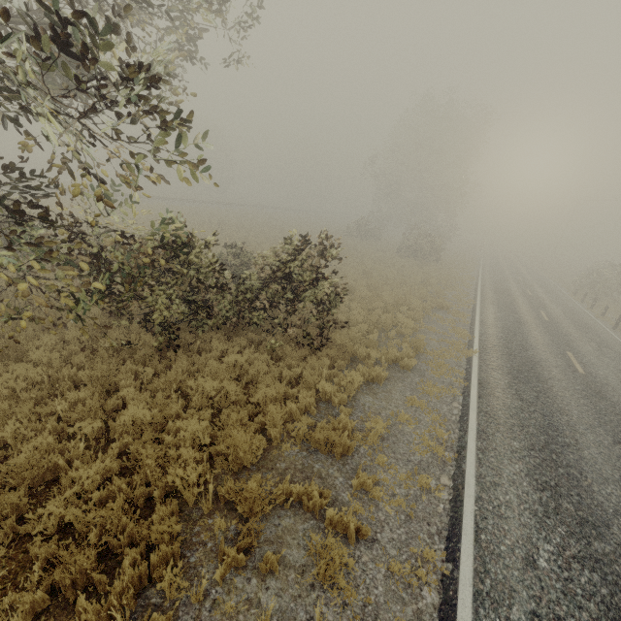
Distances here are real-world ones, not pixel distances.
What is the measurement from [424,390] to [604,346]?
41.9 ft

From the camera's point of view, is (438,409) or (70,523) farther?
(438,409)

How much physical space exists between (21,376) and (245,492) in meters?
5.43

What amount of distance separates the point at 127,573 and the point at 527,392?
10.6 meters

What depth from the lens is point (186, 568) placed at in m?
4.04

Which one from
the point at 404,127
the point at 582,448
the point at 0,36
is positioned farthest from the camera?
the point at 404,127

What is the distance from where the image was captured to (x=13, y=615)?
348 cm

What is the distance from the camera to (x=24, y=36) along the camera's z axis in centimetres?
293

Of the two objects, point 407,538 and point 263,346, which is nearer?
point 407,538

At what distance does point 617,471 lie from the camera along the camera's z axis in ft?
22.4

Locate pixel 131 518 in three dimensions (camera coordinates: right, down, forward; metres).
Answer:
(-2.67, 3.10, 4.63)

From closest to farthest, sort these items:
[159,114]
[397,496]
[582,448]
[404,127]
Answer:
[159,114] < [397,496] < [582,448] < [404,127]

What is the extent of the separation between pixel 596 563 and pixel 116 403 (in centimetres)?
885

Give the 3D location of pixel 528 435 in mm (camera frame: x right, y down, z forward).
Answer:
(5292, 3029, 7543)

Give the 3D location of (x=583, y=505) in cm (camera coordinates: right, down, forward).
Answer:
(511, 364, 580)

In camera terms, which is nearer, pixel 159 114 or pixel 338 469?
pixel 159 114

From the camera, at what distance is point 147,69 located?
3521mm

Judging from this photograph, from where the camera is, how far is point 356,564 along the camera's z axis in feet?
14.5

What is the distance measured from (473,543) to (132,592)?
4.77m

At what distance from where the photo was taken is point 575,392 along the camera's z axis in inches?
393

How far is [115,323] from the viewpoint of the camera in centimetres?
912

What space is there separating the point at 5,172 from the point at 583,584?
1118cm

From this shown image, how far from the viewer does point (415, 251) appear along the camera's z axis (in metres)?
30.5
